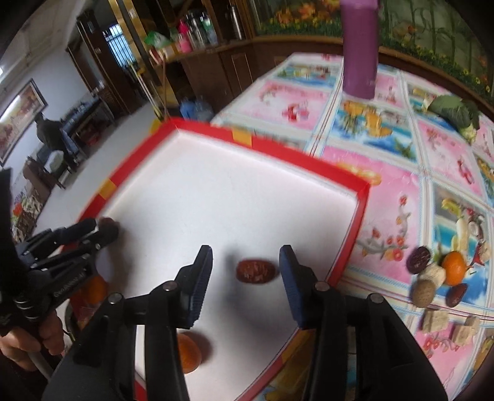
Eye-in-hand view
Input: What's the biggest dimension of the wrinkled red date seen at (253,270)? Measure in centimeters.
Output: 2.9 centimeters.
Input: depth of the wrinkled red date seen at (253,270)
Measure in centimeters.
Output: 12.9 centimeters.
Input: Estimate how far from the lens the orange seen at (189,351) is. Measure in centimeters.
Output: 9.2 centimeters.
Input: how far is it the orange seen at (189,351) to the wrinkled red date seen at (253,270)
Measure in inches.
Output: 2.9 inches.
